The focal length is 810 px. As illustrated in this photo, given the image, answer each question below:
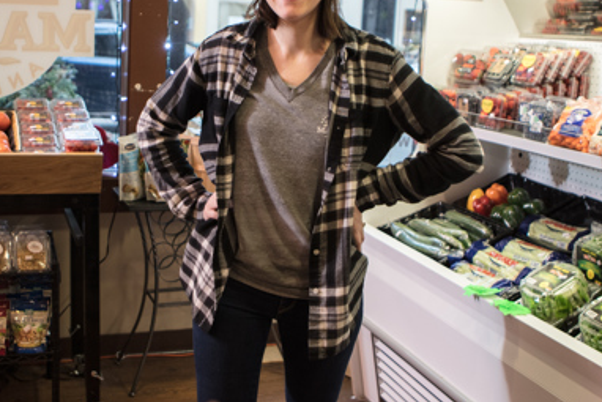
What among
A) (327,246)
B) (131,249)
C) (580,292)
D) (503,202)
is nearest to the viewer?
(327,246)

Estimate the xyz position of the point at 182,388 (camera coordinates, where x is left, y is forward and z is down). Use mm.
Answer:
(517, 3506, 811)

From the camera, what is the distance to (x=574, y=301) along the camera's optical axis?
2.38 metres

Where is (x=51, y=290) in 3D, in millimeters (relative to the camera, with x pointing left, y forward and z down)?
(947, 3030, 340)

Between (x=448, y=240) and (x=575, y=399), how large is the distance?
83 centimetres

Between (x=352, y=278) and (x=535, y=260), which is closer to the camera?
(x=352, y=278)

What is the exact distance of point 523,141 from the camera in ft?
8.76

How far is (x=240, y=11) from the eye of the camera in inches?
149

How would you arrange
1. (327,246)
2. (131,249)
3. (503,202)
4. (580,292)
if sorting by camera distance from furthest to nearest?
1. (131,249)
2. (503,202)
3. (580,292)
4. (327,246)

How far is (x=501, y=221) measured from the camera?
2.99 meters

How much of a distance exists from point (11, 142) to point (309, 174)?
1.66m

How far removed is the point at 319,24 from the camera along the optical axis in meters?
2.02

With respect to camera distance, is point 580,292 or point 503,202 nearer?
point 580,292

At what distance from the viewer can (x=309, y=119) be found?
193 centimetres

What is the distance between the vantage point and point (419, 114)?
204 centimetres

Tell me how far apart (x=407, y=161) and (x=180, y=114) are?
626mm

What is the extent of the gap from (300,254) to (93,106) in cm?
202

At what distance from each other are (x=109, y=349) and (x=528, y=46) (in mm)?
2293

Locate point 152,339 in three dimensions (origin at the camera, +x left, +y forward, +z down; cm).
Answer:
(71, 382, 66)

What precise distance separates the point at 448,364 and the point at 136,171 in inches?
57.2

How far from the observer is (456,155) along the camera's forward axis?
2089 mm

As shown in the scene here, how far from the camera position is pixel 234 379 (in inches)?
76.9

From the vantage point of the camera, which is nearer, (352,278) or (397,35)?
(352,278)
